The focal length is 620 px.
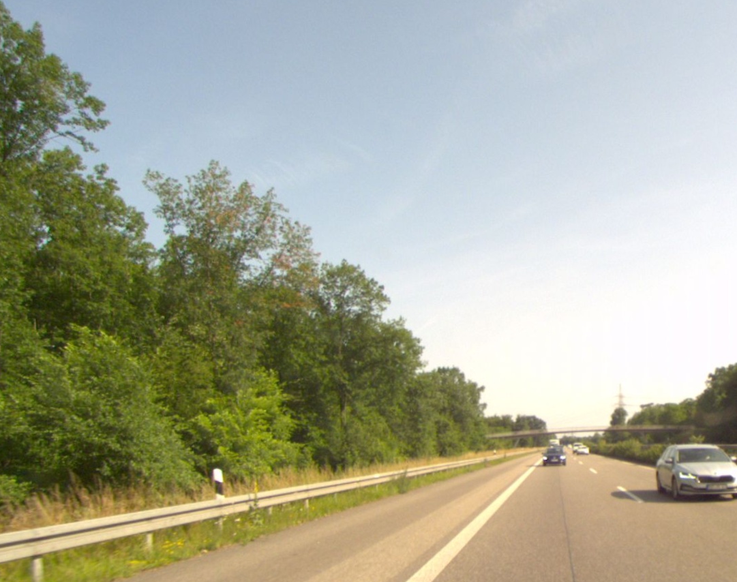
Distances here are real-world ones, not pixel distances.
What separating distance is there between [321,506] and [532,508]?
17.8 ft

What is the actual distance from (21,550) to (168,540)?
3.34 metres

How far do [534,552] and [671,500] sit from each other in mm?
8349

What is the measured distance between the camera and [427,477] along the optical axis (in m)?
26.6

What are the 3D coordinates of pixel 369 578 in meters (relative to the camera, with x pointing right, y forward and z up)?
(-0.05, 7.88, -3.69)

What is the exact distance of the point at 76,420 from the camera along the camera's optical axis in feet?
105

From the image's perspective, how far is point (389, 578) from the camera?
25.3ft

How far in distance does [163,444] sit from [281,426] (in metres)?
22.5

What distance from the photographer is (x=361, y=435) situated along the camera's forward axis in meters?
68.7

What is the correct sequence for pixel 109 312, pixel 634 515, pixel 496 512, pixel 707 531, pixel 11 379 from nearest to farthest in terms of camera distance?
pixel 707 531
pixel 634 515
pixel 496 512
pixel 11 379
pixel 109 312

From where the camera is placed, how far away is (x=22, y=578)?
8.57 meters

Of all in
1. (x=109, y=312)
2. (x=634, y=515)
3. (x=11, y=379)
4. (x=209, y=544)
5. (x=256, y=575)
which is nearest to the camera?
(x=256, y=575)

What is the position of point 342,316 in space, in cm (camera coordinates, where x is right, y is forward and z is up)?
(-215, 7317, -298)

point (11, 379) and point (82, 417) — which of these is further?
point (11, 379)

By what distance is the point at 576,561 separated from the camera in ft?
25.7

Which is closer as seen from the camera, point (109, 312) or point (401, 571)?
point (401, 571)

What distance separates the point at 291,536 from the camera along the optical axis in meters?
12.6

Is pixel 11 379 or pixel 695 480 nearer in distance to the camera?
pixel 695 480

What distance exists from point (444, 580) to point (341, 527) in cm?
652

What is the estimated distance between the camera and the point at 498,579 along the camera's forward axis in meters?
7.06

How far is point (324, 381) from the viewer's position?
73.7 meters

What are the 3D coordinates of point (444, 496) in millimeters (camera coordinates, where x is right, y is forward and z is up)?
(2457, 20391, -6768)

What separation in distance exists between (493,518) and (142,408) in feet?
97.6
